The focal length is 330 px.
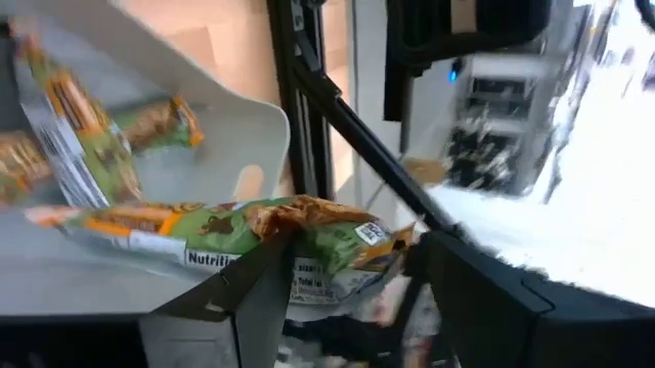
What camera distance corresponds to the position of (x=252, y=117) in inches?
9.38

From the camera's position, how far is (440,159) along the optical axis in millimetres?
4557

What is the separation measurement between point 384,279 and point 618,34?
186.92 inches

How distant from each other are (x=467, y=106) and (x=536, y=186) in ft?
4.714

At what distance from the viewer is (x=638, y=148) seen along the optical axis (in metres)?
3.278

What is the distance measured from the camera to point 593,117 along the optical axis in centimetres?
357.3

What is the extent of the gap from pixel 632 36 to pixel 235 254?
187.30 inches

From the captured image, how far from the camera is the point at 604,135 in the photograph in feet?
11.460

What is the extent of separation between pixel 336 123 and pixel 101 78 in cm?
20.6

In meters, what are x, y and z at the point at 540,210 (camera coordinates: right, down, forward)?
(2.385, 0.262, 3.724)

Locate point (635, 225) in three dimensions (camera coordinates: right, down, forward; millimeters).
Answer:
(2967, 375, 3192)

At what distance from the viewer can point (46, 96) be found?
0.144 meters

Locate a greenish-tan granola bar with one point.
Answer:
(246,240)

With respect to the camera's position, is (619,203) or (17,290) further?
(619,203)

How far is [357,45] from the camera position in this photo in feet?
1.842

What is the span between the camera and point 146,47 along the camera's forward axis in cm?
17.7

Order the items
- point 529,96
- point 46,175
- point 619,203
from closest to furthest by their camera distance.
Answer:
1. point 46,175
2. point 619,203
3. point 529,96
